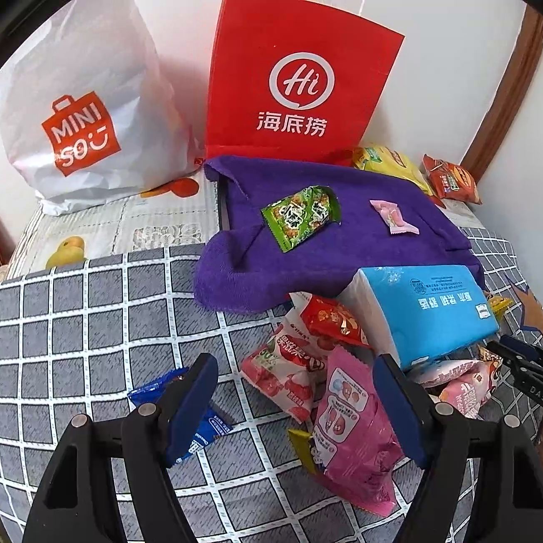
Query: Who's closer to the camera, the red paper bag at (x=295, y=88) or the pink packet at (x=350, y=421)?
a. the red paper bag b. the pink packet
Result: b
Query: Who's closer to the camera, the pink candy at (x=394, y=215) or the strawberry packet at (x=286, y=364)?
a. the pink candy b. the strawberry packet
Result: b
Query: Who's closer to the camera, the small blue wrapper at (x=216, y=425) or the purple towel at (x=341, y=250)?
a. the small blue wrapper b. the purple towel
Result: a
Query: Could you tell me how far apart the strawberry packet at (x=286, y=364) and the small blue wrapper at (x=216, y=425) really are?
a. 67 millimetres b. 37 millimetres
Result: a
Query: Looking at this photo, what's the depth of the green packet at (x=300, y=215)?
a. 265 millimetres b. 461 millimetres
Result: a
